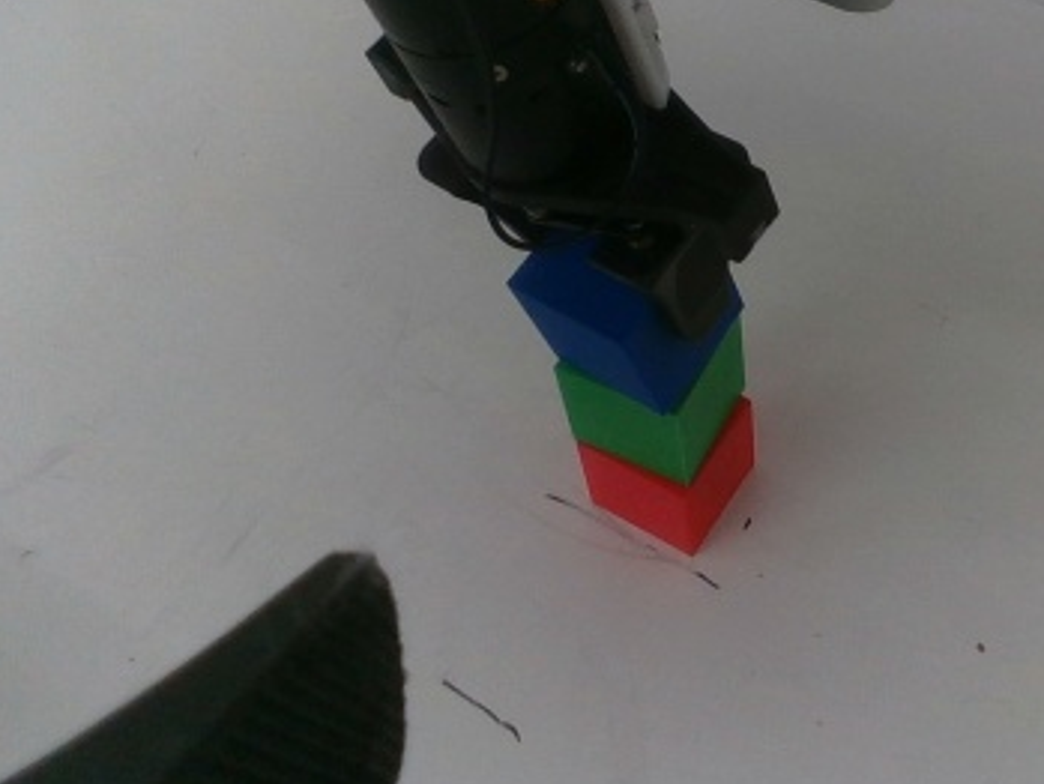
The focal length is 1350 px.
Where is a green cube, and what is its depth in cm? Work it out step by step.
Location: (656, 438)
Endpoints: (576, 434), (737, 398)
Size in the image = sqrt((737 - 576)^2 + (434 - 398)^2) = 165 px
Real size: about 6.2 cm
Distance = focal length * real size / size in the image = 1350 * 6.2 / 165 = 50.7 cm
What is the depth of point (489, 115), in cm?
33.0
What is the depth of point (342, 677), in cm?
10.2
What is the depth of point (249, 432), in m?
0.584
